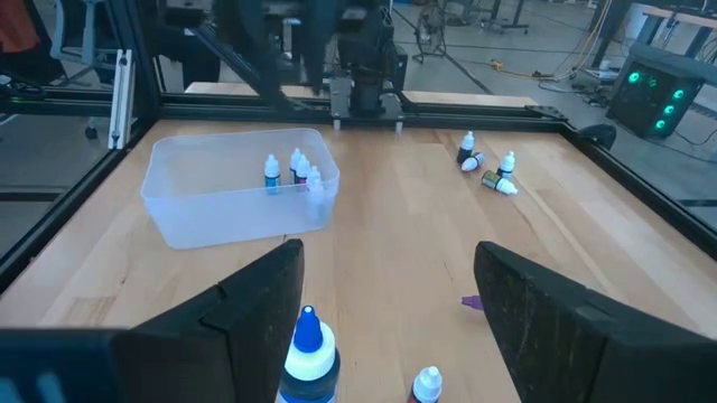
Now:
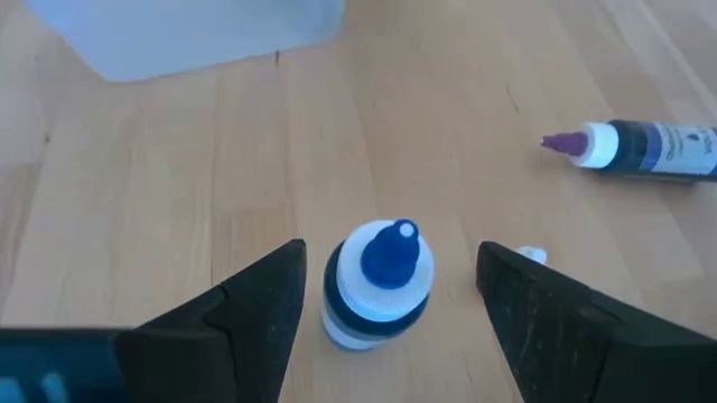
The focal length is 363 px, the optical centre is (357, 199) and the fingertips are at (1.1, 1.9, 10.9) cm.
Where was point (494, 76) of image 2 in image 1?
[433, 255]
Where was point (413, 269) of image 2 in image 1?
[321, 337]
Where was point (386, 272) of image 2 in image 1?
[305, 341]
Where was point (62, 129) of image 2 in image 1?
[134, 275]
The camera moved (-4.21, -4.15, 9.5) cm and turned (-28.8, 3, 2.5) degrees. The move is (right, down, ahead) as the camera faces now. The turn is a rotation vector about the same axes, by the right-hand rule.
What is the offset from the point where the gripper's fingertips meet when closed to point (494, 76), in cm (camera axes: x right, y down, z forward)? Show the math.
Match in image 1: (433, 255)
Lens distortion: small
Corrected for the turn = (433, 255) rotated by (28.8, -3, -2.5) degrees = (415, 64)
Disparity in x = 415 - 494 = -79 px
Pixels from centre = 415 - 357 = 58 px
Depth = (focal length * move right - pixels from centre * move ahead) / disparity = (363 * (-4.21) - 58 * 9.5) / (-79) = (-1528.23 - 551) / (-79) = -2079.23 / (-79) = 26.3 cm
Right of the camera = (x - centre x) * depth / focal length = (494 - 357) * 26.3 / 363 = 9.9 cm
Down from the camera = (y - centre y) * depth / focal length = (76 - 199) * 26.3 / 363 = -8.9 cm
Offset = (right, down, depth) - fingertips = (9.9, -8.9, 26.3) - (1.1, 1.9, 10.9) = (8.8, -10.8, 15.4) cm
Between the fingers? no
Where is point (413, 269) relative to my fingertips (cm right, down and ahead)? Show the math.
Match in image 1: (321, 337)
Lens distortion: small
Corrected for the turn = (321, 337) rotated by (28.8, -3, -2.5) degrees = (306, 150)
Disparity in y = 150 - 269 = -119 px
Pixels from centre = 150 - 199 = -49 px
Depth = (focal length * move down - pixels from centre * move ahead) / disparity = (363 * (-4.15) - (-49) * 9.5) / (-119) = (-1506.45 - (-465.5)) / (-119) = -1040.95 / (-119) = 8.7 cm
Right of the camera = (x - centre x) * depth / focal length = (413 - 357) * 8.7 / 363 = 1.3 cm
Down from the camera = (y - centre y) * depth / focal length = (269 - 199) * 8.7 / 363 = 1.7 cm
Offset = (right, down, depth) - fingertips = (1.3, 1.7, 8.7) - (1.1, 1.9, 10.9) = (0.2, -0.2, -2.2) cm
Between the fingers? yes
